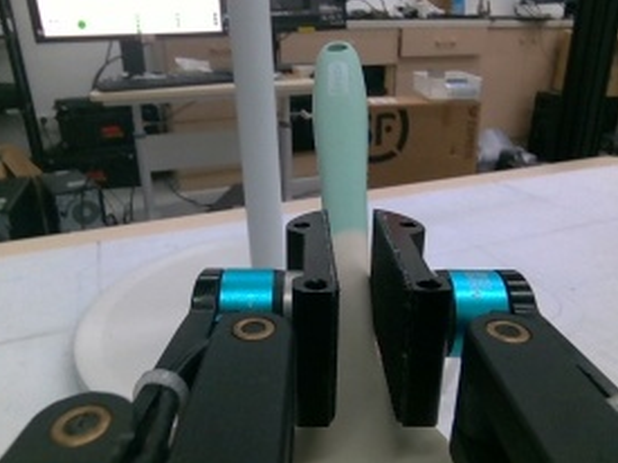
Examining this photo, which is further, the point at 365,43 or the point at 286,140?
the point at 365,43

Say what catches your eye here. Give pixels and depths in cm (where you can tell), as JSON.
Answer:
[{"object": "green handle", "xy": [344, 153]}, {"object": "pole", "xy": [257, 120], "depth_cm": 23.2}]

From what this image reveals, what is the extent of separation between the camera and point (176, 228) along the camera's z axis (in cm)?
41.7

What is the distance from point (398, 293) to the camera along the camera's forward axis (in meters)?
0.082

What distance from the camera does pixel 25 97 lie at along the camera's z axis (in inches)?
98.00

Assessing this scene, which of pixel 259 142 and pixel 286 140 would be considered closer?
pixel 259 142

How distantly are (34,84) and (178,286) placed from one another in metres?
2.910

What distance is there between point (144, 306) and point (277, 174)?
109 mm

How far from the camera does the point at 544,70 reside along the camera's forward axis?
10.258 ft

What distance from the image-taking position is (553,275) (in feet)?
1.077

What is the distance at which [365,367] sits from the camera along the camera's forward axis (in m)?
0.089

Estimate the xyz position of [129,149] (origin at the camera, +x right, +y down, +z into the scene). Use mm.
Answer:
(-914, -417, 2467)

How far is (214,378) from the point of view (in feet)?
0.197

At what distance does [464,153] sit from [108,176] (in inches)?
67.30

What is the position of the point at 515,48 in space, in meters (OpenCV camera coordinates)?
(1.271, -1.127, 3.001)

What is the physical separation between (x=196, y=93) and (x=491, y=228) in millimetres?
1268

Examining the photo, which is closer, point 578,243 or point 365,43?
point 578,243

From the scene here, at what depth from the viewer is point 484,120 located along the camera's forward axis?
10.031ft
